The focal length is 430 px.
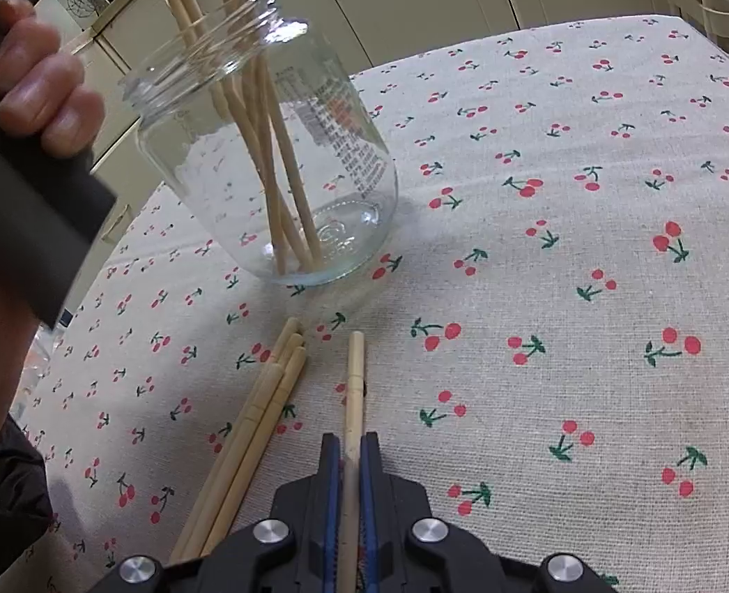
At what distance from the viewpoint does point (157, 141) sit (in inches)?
5.42

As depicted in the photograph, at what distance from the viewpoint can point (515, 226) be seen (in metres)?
0.160

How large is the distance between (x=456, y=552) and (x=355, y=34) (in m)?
1.087

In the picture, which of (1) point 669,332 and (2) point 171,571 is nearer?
(2) point 171,571

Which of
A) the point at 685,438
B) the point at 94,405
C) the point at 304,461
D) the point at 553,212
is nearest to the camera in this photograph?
the point at 685,438

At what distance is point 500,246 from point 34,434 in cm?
32.1

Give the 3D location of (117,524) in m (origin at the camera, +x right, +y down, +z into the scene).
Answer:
(-0.113, 0.100, 0.151)

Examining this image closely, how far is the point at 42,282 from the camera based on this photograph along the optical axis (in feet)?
0.291

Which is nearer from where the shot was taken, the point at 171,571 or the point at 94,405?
the point at 171,571

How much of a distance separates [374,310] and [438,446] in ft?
0.207

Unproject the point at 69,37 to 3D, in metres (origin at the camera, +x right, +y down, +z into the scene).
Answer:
(-1.292, -1.221, 1.322)

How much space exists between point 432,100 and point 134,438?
265 mm

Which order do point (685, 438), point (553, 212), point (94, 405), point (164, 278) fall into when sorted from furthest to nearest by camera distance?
point (164, 278) → point (94, 405) → point (553, 212) → point (685, 438)

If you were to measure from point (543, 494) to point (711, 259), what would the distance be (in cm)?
9.9

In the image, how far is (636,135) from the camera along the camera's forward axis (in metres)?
0.161

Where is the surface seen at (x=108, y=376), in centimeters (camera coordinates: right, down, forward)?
(-15.8, 4.6, 22.8)

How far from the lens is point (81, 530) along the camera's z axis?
6.16 inches

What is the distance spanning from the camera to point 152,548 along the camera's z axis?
135 millimetres

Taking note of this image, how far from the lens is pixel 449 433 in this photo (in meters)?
0.120

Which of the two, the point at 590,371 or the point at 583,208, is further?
the point at 583,208

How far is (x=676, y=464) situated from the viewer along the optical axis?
82 millimetres

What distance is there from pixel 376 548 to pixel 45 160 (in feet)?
0.411

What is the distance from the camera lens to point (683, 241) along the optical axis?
121mm
